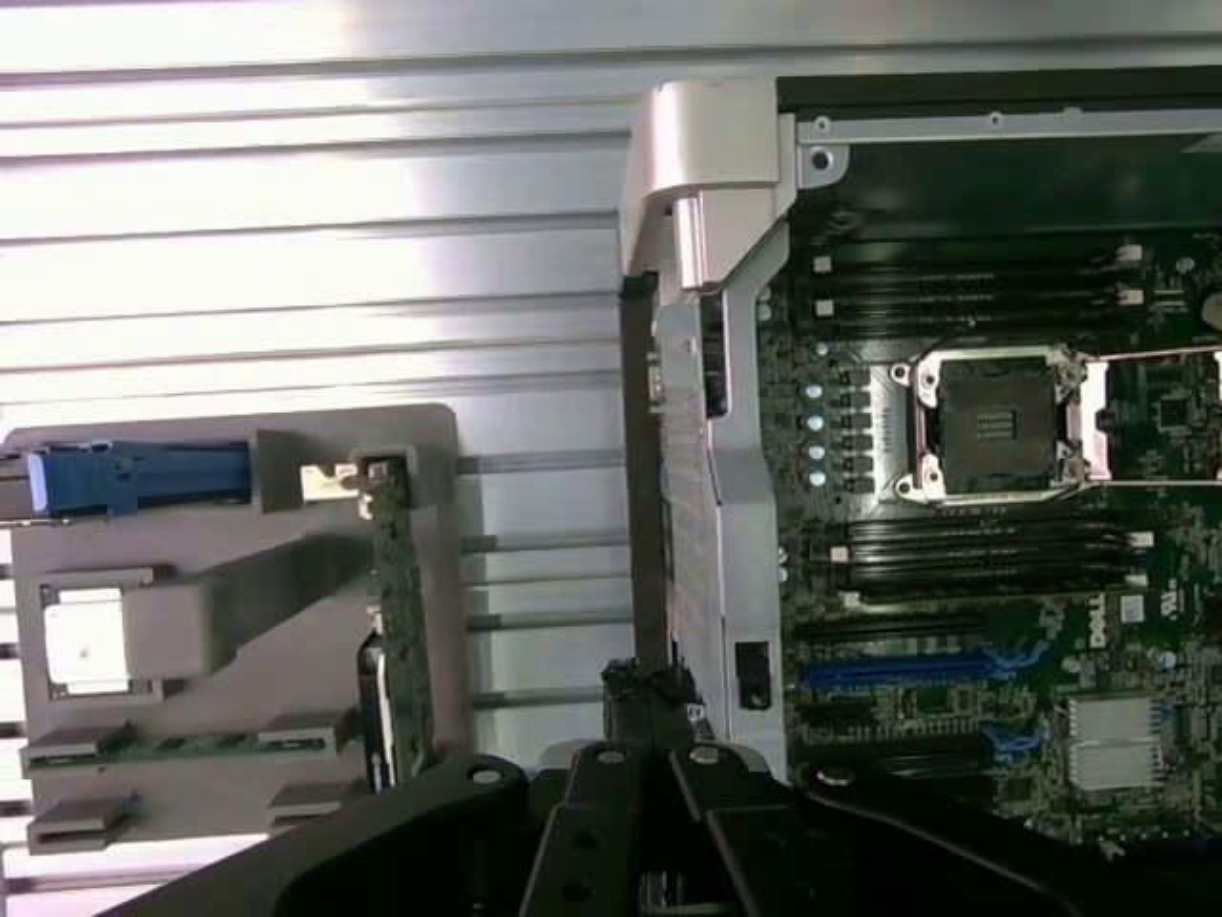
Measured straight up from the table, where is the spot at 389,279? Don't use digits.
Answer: Zero centimetres.
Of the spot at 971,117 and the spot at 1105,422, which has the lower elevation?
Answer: The spot at 1105,422.
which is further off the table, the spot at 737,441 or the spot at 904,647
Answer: The spot at 737,441.
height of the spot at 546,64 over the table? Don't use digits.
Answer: Zero centimetres.
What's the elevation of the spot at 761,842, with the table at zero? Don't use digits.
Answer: Thirty centimetres.
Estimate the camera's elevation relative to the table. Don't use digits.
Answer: Thirty-eight centimetres.
